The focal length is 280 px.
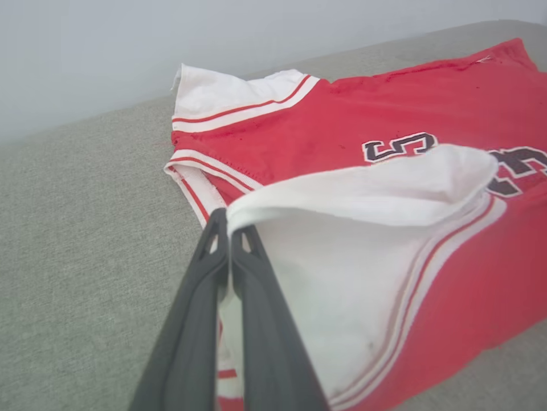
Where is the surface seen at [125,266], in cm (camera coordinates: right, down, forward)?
(-10.0, 4.2, 17.9)

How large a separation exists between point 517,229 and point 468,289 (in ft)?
0.219

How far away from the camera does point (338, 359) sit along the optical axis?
146mm

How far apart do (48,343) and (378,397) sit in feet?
0.610

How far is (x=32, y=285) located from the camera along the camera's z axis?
0.168 m

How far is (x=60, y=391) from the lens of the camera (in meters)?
0.135

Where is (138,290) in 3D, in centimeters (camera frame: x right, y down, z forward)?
(-8.5, 5.4, 17.0)

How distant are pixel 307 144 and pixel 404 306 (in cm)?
14.7

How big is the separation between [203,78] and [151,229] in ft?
0.548

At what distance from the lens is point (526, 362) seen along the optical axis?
16.4cm

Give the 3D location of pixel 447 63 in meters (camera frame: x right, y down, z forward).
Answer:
(0.213, -0.174, 0.349)

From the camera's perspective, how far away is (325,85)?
11.94 inches

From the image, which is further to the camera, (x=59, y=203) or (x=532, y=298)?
(x=59, y=203)

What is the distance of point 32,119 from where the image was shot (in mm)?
408

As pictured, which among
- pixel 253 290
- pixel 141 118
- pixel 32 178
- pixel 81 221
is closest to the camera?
pixel 253 290

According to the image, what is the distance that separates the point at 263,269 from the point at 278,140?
0.193 metres

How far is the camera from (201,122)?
257 millimetres

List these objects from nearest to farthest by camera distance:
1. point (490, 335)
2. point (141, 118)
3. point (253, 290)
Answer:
point (253, 290) → point (490, 335) → point (141, 118)

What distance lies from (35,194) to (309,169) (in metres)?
0.238

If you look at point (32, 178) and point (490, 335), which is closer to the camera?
point (490, 335)

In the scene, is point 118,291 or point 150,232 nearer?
point 118,291

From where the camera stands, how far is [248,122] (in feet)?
0.855

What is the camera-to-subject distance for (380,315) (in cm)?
15.9
